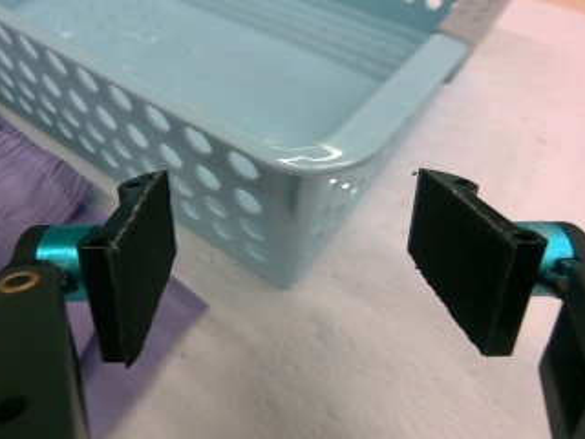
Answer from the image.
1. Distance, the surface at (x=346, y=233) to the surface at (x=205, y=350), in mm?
approx. 73 mm
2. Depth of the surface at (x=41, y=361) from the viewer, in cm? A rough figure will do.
approx. 5 cm
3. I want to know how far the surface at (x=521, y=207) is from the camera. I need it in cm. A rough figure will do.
approx. 18 cm
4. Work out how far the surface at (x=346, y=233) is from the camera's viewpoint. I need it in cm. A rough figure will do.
approx. 17 cm
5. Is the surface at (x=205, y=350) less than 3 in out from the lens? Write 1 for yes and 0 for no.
0
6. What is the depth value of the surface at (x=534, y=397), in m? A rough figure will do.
approx. 0.14 m
